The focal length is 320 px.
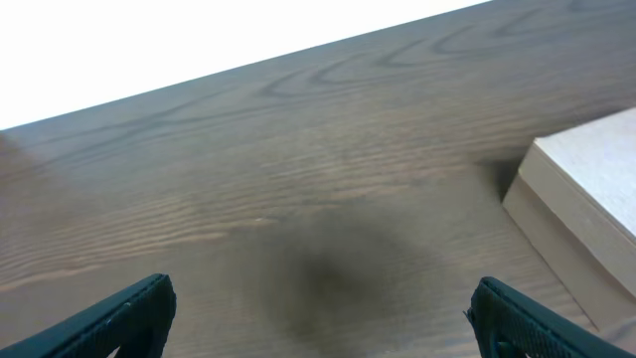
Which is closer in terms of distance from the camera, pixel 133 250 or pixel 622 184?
pixel 622 184

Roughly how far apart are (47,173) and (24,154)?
0.091m

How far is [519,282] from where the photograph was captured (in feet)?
0.966

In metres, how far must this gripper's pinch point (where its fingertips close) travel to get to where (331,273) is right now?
0.243

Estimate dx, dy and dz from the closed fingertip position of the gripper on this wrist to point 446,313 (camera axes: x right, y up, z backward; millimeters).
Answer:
(115, -88, -194)

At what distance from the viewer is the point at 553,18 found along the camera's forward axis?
0.523 metres

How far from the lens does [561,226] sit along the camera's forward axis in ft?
0.862

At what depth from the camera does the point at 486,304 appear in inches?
3.46

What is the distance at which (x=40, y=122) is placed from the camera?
0.602 metres

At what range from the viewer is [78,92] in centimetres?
58.4

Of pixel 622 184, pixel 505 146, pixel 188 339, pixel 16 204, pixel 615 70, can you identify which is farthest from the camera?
pixel 16 204

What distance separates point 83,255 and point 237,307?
0.738 ft

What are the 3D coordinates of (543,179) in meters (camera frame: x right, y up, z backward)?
(0.182, 0.000, -0.262)

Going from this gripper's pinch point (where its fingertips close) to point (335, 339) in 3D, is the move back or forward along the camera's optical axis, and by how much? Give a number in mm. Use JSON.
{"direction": "forward", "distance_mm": 197}

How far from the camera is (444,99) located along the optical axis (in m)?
0.453

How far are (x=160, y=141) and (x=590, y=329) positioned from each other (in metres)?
0.563

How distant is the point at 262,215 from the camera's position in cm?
38.8

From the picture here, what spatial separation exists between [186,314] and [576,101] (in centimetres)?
53.0

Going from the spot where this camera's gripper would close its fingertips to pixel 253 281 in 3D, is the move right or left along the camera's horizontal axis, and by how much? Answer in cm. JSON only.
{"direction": "left", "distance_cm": 6.9}

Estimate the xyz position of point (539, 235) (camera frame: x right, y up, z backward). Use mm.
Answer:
(205, -53, -300)

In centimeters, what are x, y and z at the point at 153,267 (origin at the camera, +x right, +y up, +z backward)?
(-19.3, -10.1, -37.1)

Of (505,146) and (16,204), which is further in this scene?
(16,204)

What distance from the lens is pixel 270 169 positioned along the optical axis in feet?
1.410

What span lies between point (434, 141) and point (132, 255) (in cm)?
39.7

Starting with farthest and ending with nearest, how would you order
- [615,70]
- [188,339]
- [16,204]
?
[16,204] > [615,70] > [188,339]

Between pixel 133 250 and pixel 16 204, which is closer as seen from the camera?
pixel 133 250

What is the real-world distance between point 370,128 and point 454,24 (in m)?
0.285
